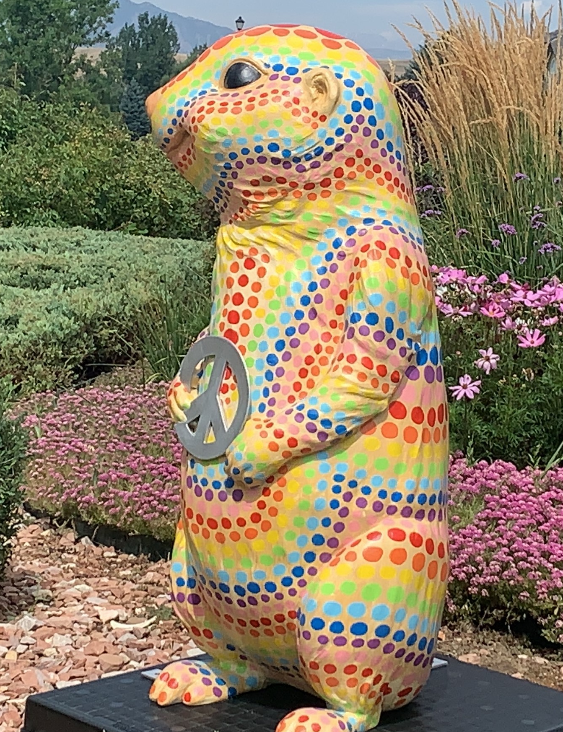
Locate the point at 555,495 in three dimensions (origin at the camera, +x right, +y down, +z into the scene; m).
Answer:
(1.10, 0.52, 4.84)

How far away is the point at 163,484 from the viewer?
5.58 metres

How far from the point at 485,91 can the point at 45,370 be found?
3.42 m

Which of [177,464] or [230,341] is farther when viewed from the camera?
[177,464]

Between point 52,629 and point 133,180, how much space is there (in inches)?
450

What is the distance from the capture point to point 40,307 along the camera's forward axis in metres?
8.81

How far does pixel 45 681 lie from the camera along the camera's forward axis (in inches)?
159

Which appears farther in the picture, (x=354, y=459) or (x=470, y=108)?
(x=470, y=108)

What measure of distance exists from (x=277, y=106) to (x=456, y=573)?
228cm

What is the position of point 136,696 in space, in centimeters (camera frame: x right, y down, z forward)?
(-37, 85, 310)

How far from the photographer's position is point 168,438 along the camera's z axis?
6.15 metres

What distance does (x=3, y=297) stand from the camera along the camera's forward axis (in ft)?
30.0

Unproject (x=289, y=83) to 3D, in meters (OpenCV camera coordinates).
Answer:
(0.02, -0.65, 2.79)

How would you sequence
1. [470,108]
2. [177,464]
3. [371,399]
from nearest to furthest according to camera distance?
[371,399] → [177,464] → [470,108]

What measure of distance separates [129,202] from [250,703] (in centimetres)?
1285

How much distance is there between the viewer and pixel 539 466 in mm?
5760

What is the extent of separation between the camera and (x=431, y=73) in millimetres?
7768

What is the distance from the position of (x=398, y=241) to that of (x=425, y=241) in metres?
4.80

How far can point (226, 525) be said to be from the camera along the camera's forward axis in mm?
2795

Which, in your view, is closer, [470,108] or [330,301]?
[330,301]

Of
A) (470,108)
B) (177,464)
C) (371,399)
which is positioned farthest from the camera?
(470,108)

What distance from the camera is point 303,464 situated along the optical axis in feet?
8.89

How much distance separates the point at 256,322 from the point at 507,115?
17.6ft
